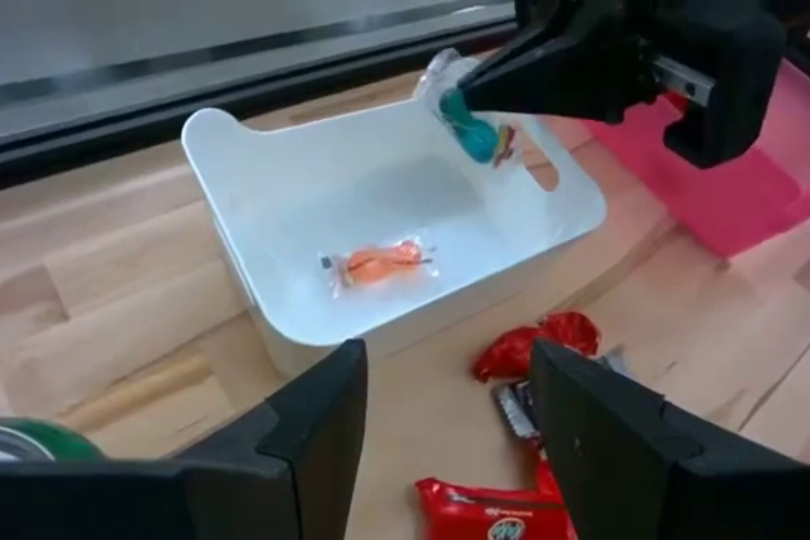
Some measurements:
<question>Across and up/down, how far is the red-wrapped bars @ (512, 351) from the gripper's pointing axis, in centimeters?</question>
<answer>Right 4.8 centimeters, down 7.8 centimeters.</answer>
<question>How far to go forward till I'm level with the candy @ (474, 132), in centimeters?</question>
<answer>Around 18.1 centimeters.</answer>
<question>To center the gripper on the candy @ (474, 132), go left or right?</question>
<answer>Right.</answer>
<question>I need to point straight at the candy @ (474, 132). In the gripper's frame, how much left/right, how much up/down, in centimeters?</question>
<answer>Right 2.7 centimeters, up 3.7 centimeters.</answer>
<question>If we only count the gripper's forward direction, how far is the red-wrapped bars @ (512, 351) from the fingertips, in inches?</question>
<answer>Around 5.7 inches.</answer>
